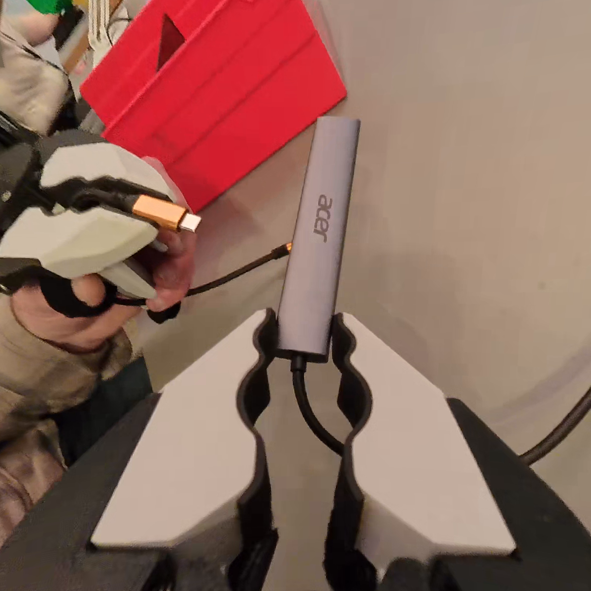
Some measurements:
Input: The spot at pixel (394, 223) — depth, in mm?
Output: 244 millimetres
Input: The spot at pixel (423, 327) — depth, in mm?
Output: 197 millimetres
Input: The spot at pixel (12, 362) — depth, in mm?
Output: 297 millimetres
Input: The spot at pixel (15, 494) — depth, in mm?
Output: 302 millimetres
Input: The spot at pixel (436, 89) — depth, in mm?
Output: 280 millimetres
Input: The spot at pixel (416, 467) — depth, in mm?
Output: 72 millimetres
